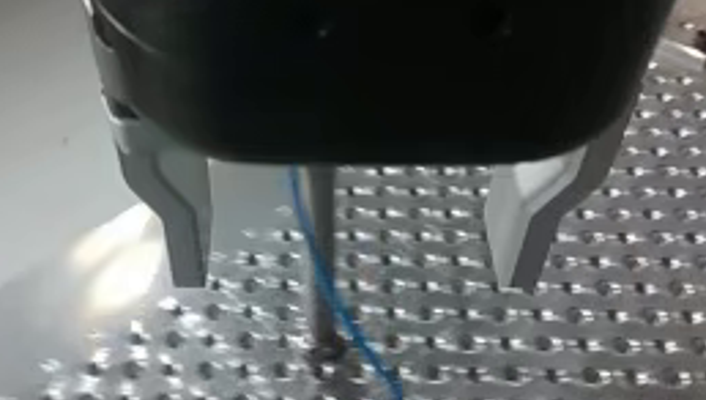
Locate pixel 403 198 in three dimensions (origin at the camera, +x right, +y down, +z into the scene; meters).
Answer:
(0.023, -0.001, 0.374)

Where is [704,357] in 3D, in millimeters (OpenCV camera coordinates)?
(129, 58, 315)

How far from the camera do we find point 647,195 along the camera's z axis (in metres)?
0.38

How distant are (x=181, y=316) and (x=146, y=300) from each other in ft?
0.06

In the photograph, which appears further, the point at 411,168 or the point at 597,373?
the point at 411,168

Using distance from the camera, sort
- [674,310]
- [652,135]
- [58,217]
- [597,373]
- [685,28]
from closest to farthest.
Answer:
[597,373], [674,310], [58,217], [652,135], [685,28]

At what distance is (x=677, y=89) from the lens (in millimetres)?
438

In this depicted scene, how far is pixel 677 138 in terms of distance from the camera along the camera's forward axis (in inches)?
16.11

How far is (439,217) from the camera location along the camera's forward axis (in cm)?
36.6

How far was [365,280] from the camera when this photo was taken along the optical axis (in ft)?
1.11

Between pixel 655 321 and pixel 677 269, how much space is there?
0.092ft

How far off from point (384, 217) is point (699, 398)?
14.0 cm

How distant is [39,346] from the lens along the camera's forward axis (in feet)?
1.02

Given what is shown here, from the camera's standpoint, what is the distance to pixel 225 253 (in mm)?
347

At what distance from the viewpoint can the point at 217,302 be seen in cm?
32.8

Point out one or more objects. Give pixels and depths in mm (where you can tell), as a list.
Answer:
- cable [365,357]
- post [321,247]: 272 mm

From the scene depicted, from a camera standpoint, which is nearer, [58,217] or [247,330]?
[247,330]

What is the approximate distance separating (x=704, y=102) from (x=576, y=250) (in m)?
0.13
